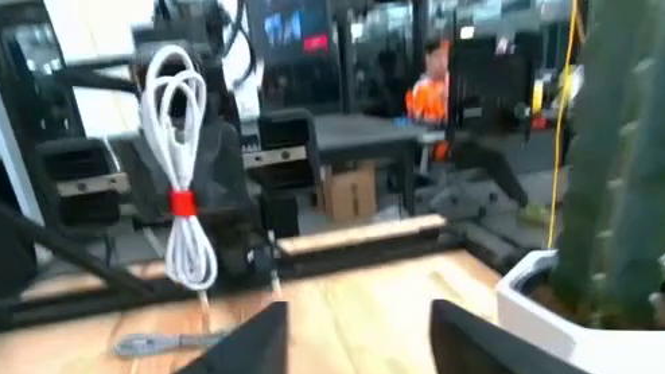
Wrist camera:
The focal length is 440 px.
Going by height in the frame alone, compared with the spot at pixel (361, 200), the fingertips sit lower.
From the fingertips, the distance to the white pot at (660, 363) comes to 0.236 m.
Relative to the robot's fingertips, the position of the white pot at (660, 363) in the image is lower.
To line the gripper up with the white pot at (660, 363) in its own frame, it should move 0.183 m to the right and 0.097 m down.
